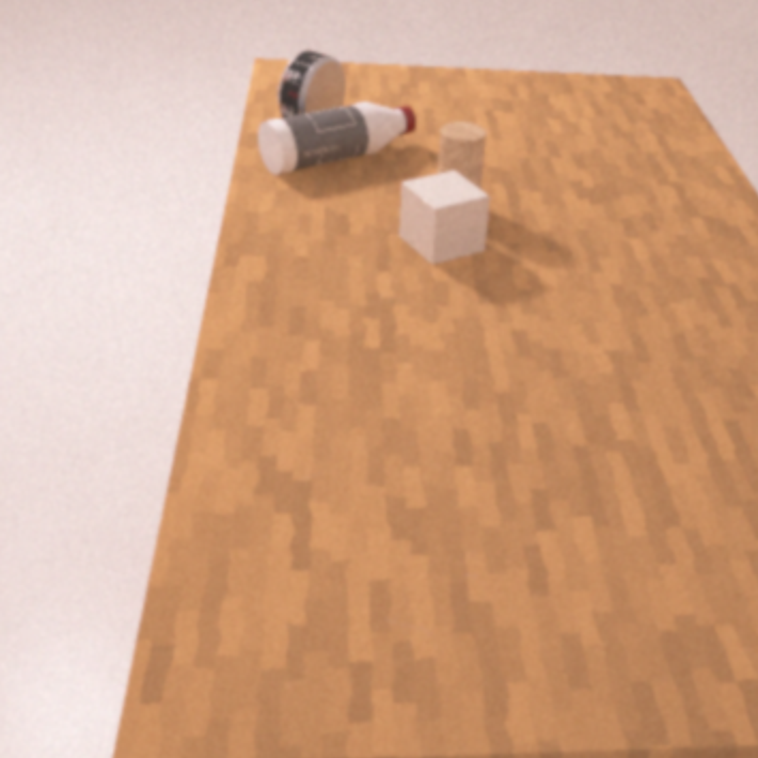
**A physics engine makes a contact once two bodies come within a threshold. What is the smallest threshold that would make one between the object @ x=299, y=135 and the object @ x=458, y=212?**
6 in

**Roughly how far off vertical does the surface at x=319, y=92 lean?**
1°

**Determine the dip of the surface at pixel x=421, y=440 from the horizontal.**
0°

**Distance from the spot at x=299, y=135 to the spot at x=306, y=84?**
3 in

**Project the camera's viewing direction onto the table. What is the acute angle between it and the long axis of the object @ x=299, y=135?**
56°

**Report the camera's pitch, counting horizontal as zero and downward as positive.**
37°

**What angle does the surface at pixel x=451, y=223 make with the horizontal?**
90°

